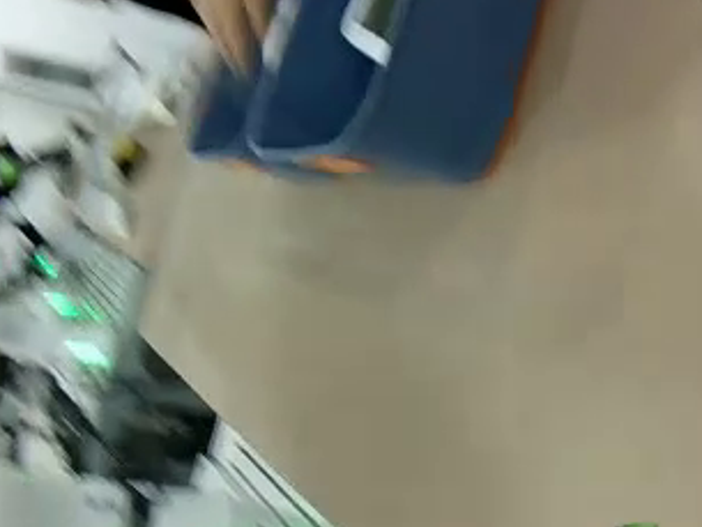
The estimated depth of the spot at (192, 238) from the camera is 42.0 in.
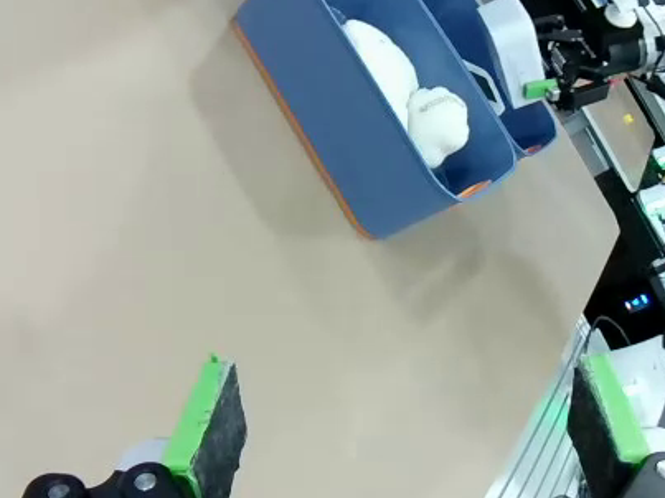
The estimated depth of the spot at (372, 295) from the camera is 19.7 in.
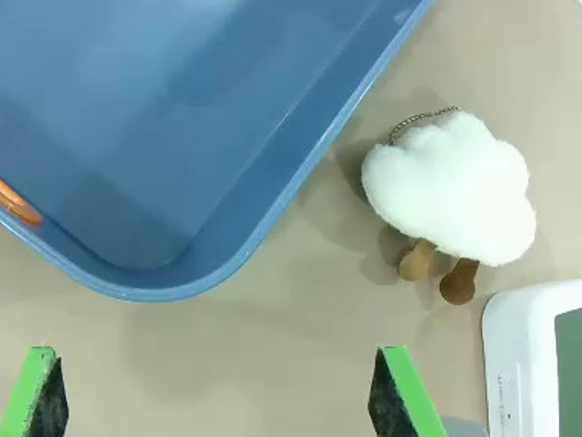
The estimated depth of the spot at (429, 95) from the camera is 12.0 in.
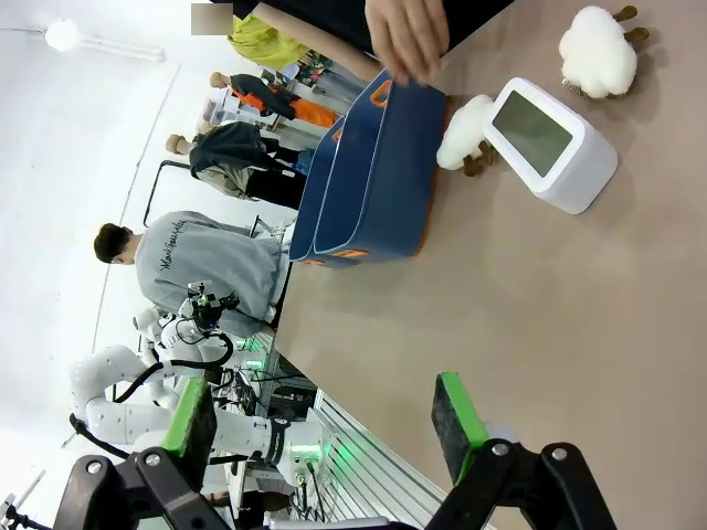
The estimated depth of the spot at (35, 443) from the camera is 125.8 in.
